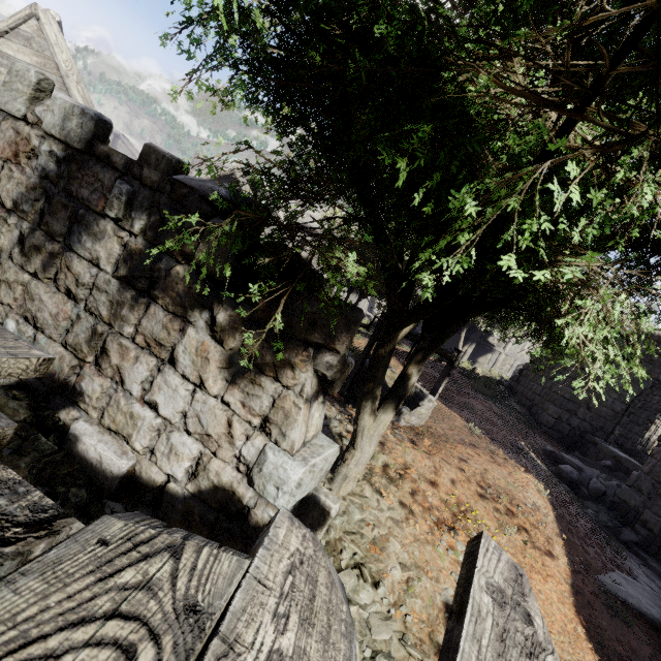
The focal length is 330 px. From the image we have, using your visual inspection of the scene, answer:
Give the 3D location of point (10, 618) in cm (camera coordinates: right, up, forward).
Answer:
(-68, -61, 70)

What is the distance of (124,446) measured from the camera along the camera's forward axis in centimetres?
294

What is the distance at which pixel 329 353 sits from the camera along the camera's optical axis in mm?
2539

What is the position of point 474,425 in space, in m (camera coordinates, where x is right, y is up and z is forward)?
(3.91, -2.56, 8.97)

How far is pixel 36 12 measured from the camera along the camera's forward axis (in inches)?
339

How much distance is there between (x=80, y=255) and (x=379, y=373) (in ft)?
10.1

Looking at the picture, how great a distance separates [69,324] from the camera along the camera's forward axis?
9.97 feet

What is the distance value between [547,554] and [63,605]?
6188mm

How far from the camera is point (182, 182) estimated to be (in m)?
2.79

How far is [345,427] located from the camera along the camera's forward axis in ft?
18.3

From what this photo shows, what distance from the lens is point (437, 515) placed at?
14.9 feet

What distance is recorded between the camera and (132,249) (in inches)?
113

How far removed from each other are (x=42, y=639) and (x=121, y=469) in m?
2.48

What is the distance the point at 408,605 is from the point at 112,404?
3.45 metres

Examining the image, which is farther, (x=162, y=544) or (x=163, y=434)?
(x=163, y=434)

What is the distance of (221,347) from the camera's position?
2.68 m

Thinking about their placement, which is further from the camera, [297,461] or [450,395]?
[450,395]

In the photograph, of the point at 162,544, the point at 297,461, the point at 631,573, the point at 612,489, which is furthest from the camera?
the point at 612,489

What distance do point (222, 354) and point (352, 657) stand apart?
2.04m

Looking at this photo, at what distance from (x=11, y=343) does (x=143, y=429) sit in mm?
1391

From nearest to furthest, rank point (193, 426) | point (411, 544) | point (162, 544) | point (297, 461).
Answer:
point (162, 544)
point (297, 461)
point (193, 426)
point (411, 544)

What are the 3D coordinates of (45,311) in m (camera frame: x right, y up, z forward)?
(-2.66, 0.18, 3.09)

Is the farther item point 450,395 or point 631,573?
point 450,395
